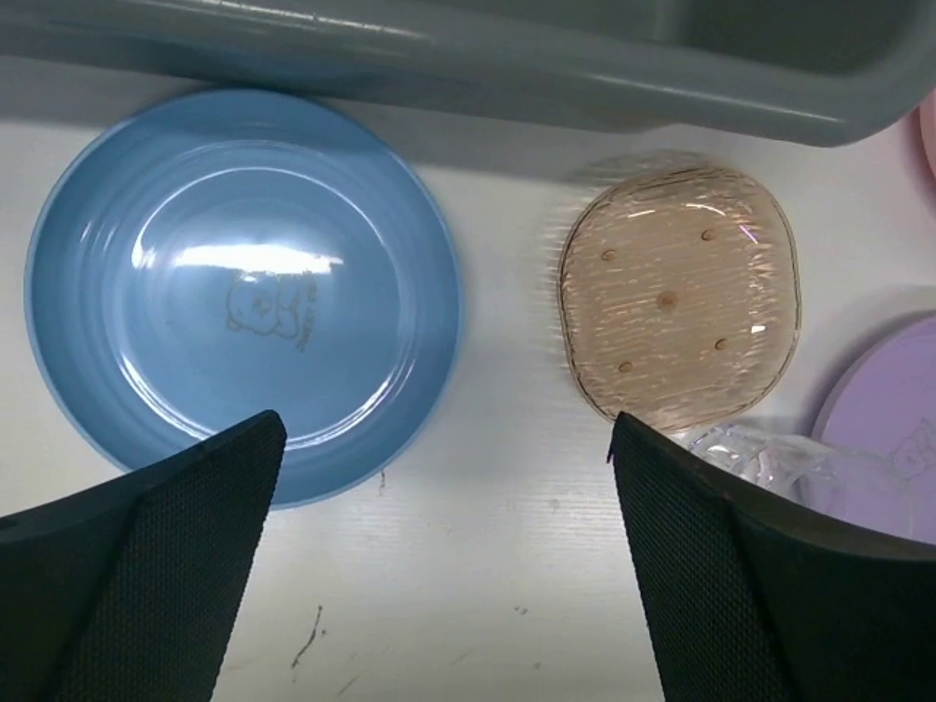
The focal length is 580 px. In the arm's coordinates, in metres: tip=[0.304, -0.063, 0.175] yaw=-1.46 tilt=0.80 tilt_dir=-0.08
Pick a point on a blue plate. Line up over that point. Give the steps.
Blue plate: pixel (240, 285)
Where the gripper would land: (400, 356)
Error right in the image ≈ -0.080 m
Error up in the image ≈ 0.037 m
Image right, in the arm's axes = (cos(yaw), sin(yaw)) = (cos(-1.46), sin(-1.46)) = (0.111, -0.994)
Image up, in the arm's axes = (-sin(yaw), cos(yaw)) = (0.994, 0.111)
Move = error right × image right + error up × image up = -0.080 × (0.111, -0.994) + 0.037 × (0.994, 0.111) = (0.028, 0.084) m
Goal = tip + move = (0.304, -0.063) + (0.028, 0.084) = (0.332, 0.021) m
Length of the move = √(0.028² + 0.084²) = 0.089 m
Lined up before the move (within 0.02 m)? 0.089 ≥ 0.02, so no
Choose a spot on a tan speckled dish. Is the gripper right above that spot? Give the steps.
Tan speckled dish: pixel (679, 294)
Where the gripper would land: (400, 356)
Error right in the image ≈ 0.161 m
Error up in the image ≈ 0.034 m
Image right, in the arm's axes = (cos(yaw), sin(yaw)) = (cos(-1.46), sin(-1.46)) = (0.111, -0.994)
Image up, in the arm's axes = (-sin(yaw), cos(yaw)) = (0.994, 0.111)
Move = error right × image right + error up × image up = 0.161 × (0.111, -0.994) + 0.034 × (0.994, 0.111) = (0.052, -0.156) m
Goal = tip + move = (0.304, -0.063) + (0.052, -0.156) = (0.356, -0.219) m
Length of the move = √(0.052² + (-0.156)²) = 0.164 m
Lined up (within 0.02 m)? 0.164 ≥ 0.02, so no
